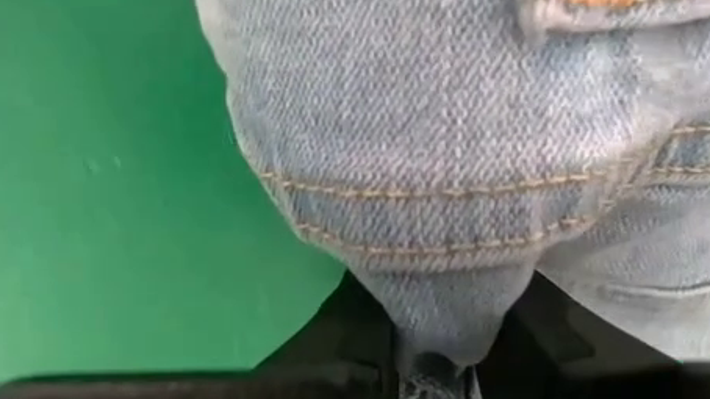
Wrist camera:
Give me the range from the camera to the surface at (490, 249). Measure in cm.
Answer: Looking through the camera, the surface at (490, 249) is about 7.7 cm away.
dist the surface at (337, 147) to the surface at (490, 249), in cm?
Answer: The real-world distance between the surface at (337, 147) and the surface at (490, 249) is approximately 2.8 cm.
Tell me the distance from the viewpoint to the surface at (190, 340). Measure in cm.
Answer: The z-distance from the camera to the surface at (190, 340) is 17.3 cm.
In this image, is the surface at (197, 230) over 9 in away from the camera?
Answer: nope
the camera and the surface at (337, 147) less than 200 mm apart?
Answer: yep
